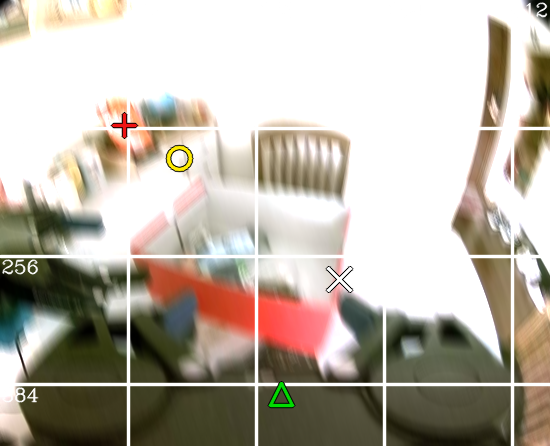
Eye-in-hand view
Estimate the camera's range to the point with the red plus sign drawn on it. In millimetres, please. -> 712 mm.
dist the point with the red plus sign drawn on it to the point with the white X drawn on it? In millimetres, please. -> 834 mm.
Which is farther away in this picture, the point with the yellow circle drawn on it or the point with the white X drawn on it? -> The point with the yellow circle drawn on it.
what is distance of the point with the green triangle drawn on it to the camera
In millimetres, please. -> 48 mm.
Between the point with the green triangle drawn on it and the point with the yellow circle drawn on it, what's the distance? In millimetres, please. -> 1080 mm.
